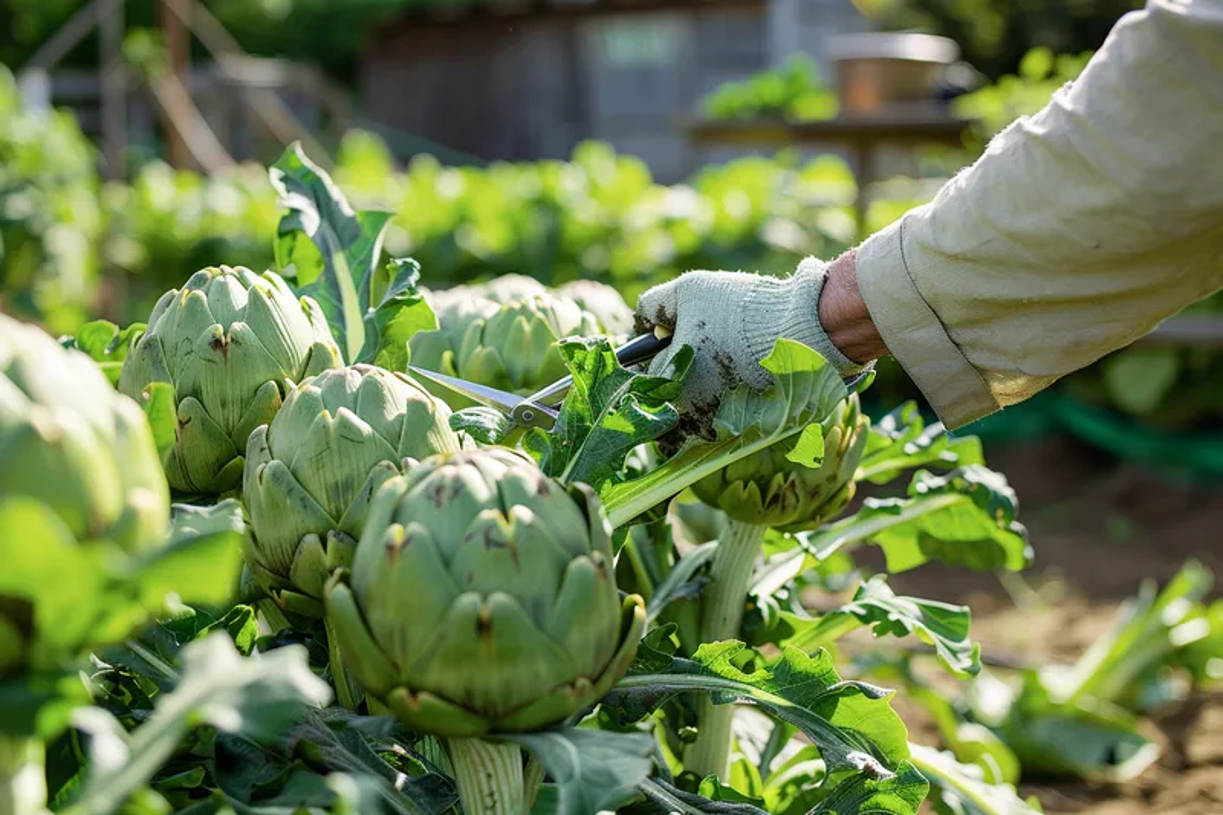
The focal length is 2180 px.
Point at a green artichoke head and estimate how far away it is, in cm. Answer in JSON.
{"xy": [483, 598], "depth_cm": 90.2}
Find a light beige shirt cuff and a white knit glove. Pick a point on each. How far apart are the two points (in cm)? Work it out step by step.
Light beige shirt cuff: pixel (918, 332), depth ≈ 122.3 cm
White knit glove: pixel (737, 324), depth ≈ 119.5 cm
Offset across the image ≈ 10.3 cm
Depth offset = 122.3 - 119.5 = 2.8 cm
Total distance = √(offset across the image² + depth offset²) = √(10.3² + 2.8²) = 10.7 cm
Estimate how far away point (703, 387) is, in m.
1.191
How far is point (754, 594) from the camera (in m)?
1.246
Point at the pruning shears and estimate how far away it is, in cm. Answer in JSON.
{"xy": [546, 396], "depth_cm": 116.8}
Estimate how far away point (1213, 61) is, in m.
1.080
